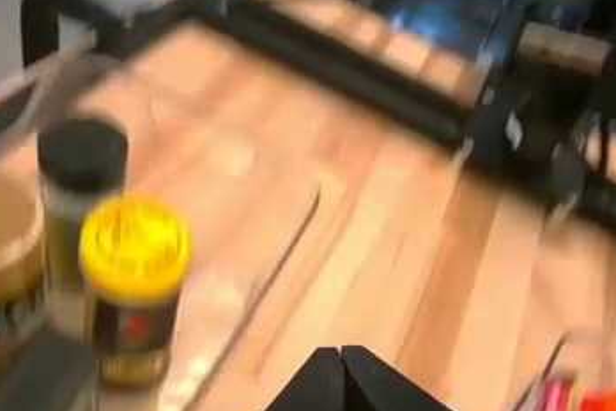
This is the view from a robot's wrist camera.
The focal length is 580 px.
**Question:** Gust hitting the yellow-lidded jar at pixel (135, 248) on its outward-facing side: would it move left or right in the photo?
**Answer:** right

**Question:** Which way should the gripper drift, left or right, to steer clear of the yellow-lidded jar?
**Answer:** right

